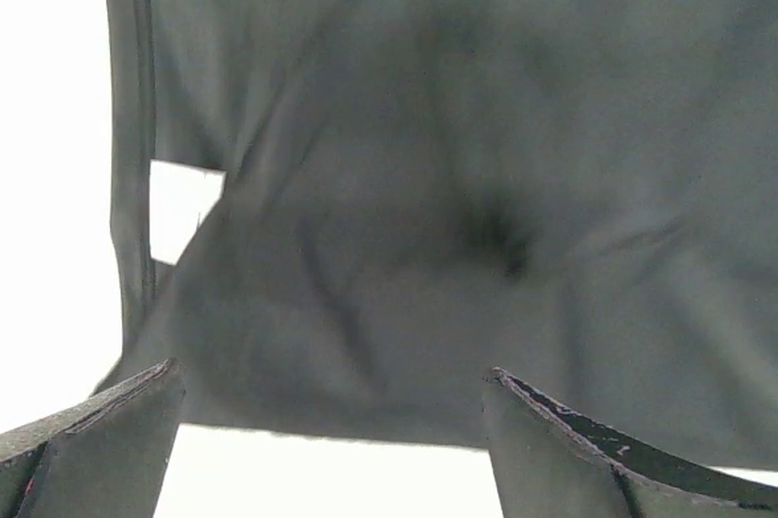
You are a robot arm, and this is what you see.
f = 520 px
Looking at the image, does the black cloth at 460,233 sit to the right of the end effector?
Yep
Looking down the gripper's axis, how far ahead of the tips is the black cloth at 460,233, in cm? No need to be exact.
7 centimetres
